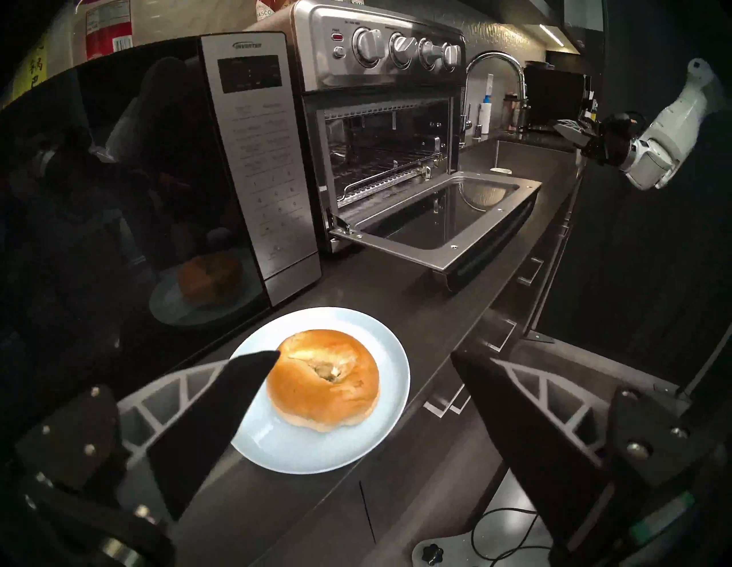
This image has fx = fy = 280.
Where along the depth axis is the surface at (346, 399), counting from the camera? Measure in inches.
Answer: The estimated depth of the surface at (346, 399) from the camera is 8.6 inches.
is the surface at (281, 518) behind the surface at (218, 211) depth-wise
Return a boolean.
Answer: False
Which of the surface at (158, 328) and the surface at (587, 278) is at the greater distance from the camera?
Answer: Between the surface at (158, 328) and the surface at (587, 278), the object deeper in the scene is the surface at (587, 278).
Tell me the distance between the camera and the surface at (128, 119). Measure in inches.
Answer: The camera is separated from the surface at (128, 119) by 6.7 inches.
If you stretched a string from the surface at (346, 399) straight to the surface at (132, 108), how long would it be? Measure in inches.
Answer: The segment joining the surface at (346, 399) and the surface at (132, 108) has a length of 11.0 inches.
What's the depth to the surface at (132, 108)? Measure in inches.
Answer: The camera is separated from the surface at (132, 108) by 6.6 inches.
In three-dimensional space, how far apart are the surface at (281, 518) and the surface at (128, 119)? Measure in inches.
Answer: The surface at (281, 518) and the surface at (128, 119) are 12.5 inches apart.
